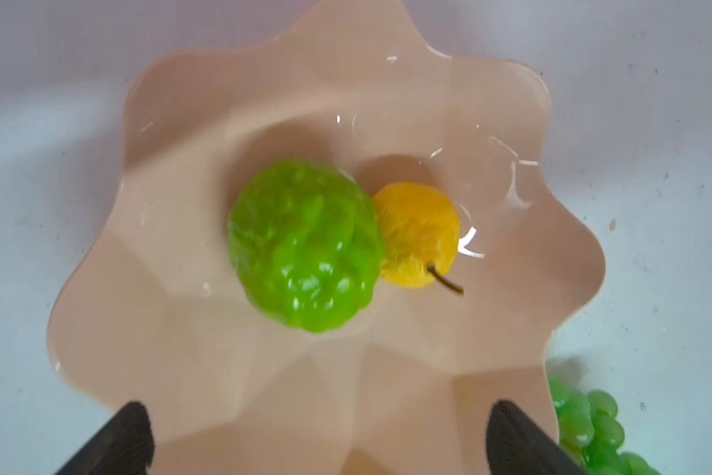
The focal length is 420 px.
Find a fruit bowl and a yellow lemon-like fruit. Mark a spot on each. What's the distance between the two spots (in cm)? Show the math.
Fruit bowl: pixel (321, 435), depth ≈ 22.4 cm
Yellow lemon-like fruit: pixel (415, 210), depth ≈ 20.6 cm
Offset across the image ≈ 12.3 cm
Depth offset = 22.4 − 20.6 = 1.8 cm
Total distance = √(offset across the image² + depth offset²) = √(12.3² + 1.8²) = 12.4 cm
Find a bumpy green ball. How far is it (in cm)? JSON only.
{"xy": [304, 234], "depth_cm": 16.6}
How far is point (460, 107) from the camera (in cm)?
20.7
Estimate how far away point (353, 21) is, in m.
0.184
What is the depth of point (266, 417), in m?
0.217
